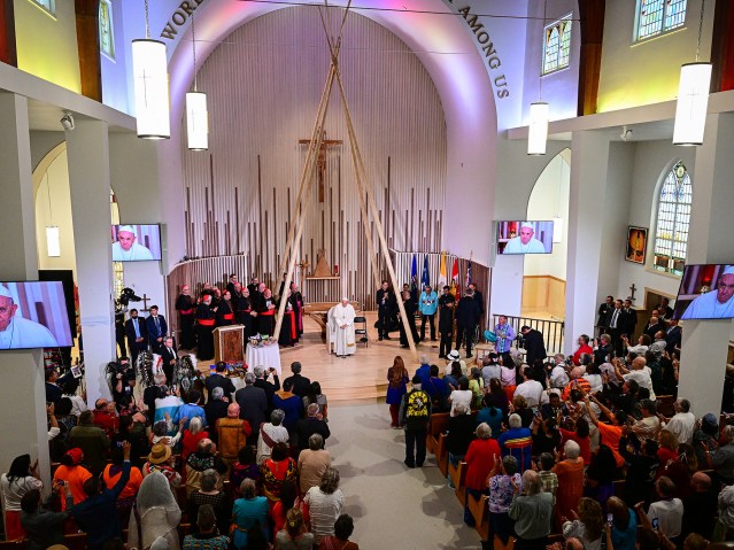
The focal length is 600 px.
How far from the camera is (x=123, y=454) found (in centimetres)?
542

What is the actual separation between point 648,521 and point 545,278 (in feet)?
43.2

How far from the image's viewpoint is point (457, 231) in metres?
14.7

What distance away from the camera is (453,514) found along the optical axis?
22.1 ft

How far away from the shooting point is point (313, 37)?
1469 centimetres

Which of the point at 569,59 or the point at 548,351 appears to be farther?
the point at 548,351

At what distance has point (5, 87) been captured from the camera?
5.25 m

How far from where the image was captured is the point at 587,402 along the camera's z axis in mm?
6490

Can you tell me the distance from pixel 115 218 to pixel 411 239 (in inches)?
314

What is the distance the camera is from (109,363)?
27.8 ft

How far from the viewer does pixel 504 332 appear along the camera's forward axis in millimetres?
10716

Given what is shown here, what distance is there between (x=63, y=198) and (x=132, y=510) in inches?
499

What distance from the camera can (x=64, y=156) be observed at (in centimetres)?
1538

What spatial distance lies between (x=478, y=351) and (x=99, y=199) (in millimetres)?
7715

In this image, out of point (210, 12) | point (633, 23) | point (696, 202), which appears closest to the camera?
point (696, 202)

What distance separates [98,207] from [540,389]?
636 cm

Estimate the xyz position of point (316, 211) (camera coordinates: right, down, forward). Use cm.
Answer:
(-129, -162, 1548)

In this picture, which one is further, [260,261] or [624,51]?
[260,261]

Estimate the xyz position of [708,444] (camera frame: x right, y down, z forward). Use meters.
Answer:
(3.26, 1.62, 5.77)

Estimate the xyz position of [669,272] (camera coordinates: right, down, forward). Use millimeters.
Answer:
(6265, -47, 12525)

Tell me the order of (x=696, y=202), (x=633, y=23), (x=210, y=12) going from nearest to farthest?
(x=696, y=202) < (x=633, y=23) < (x=210, y=12)

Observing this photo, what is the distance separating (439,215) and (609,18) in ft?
22.6

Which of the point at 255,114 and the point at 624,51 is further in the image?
the point at 255,114
